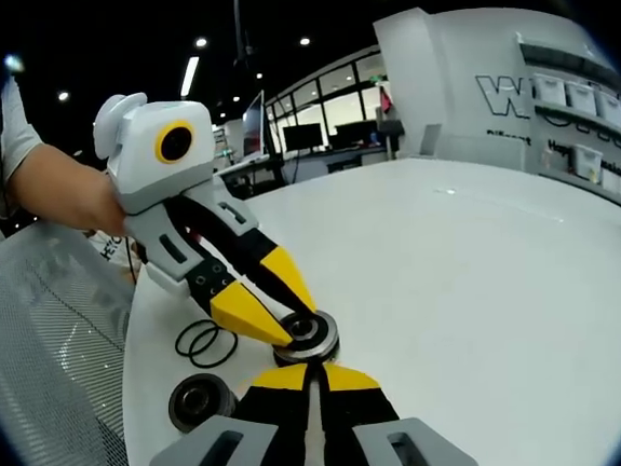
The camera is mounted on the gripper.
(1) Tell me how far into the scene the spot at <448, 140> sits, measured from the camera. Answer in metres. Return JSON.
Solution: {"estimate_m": 1.594}
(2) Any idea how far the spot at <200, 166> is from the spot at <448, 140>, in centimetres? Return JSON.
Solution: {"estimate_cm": 207.3}
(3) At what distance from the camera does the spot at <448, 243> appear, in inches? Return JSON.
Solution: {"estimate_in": 9.0}
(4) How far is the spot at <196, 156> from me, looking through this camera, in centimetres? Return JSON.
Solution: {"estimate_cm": 11.9}
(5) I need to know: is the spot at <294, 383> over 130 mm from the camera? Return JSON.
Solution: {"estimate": false}
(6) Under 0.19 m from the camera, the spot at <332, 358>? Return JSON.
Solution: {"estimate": true}
